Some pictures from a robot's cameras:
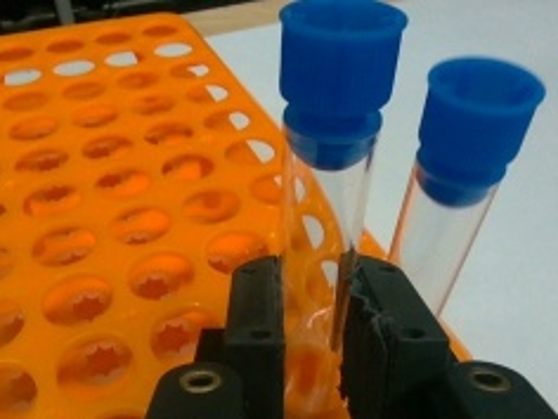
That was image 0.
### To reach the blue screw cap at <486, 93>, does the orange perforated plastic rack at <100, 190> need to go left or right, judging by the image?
Right

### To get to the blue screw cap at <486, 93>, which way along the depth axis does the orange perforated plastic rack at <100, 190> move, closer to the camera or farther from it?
Closer

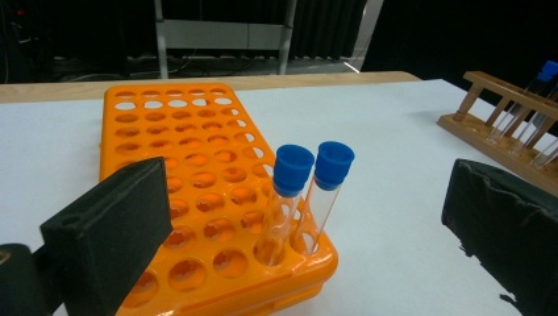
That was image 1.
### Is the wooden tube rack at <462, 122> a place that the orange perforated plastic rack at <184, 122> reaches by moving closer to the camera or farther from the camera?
Farther

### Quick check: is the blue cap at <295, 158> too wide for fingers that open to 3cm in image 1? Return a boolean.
False

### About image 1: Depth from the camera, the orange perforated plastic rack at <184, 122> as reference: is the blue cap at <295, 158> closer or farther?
Closer

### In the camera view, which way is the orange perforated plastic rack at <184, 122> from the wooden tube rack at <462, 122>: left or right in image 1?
Left

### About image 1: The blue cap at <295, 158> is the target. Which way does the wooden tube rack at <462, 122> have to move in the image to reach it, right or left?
Left

